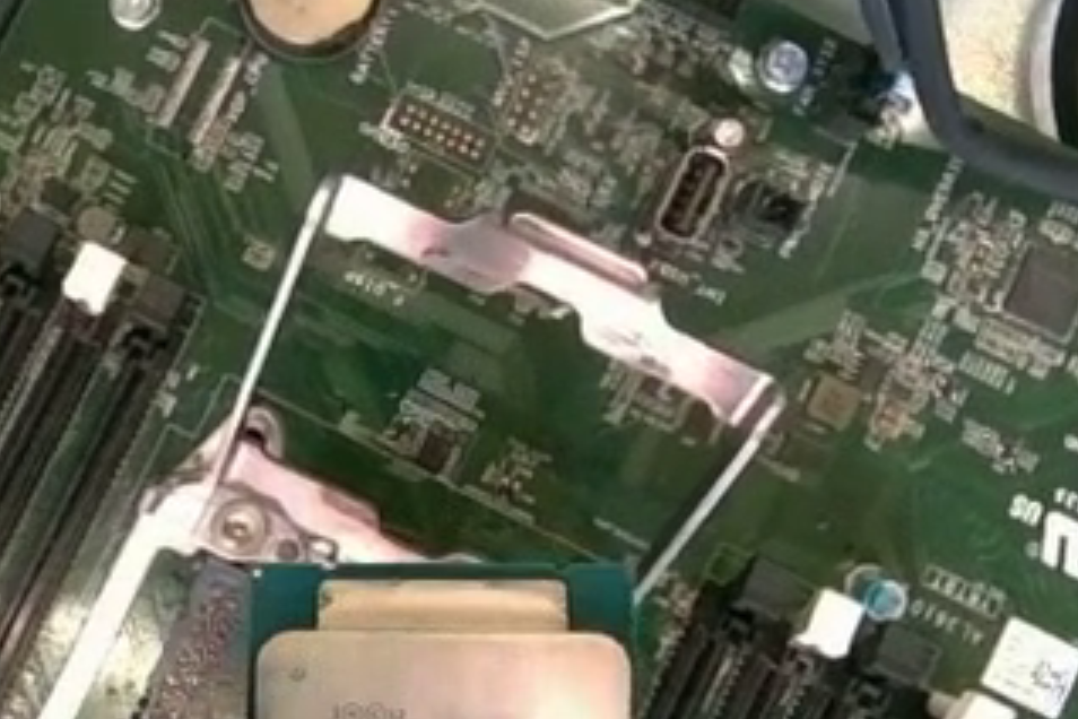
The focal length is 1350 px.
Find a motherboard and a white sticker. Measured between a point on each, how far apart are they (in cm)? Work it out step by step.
Motherboard: at (1052, 578), depth ≈ 20.4 cm
White sticker: at (1032, 669), depth ≈ 20.3 cm
Offset across the image ≈ 1.4 cm
Depth offset = 20.4 - 20.3 = 0.1 cm
Distance = √(offset across the image² + depth offset²) = √(1.4² + 0.1²) = 1.4 cm
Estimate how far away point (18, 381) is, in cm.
20.6
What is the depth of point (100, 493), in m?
0.20
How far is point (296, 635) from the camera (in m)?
0.15
